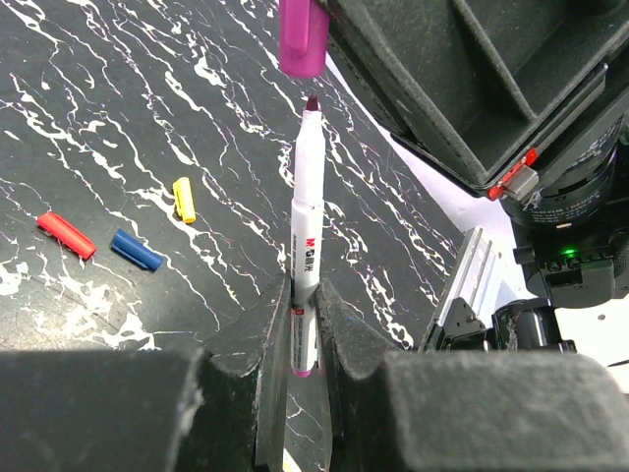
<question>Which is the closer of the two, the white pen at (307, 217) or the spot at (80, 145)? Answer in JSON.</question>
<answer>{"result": "white pen at (307, 217)"}</answer>
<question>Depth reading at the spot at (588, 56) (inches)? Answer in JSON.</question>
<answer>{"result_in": 4.3}</answer>
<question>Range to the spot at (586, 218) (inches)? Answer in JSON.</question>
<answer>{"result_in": 8.1}</answer>
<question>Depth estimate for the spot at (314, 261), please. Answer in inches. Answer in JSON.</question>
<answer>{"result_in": 5.2}</answer>
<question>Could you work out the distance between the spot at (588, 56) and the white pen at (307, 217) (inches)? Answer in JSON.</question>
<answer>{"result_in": 3.6}</answer>
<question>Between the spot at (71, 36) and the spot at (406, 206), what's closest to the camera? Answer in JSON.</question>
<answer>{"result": "spot at (71, 36)"}</answer>
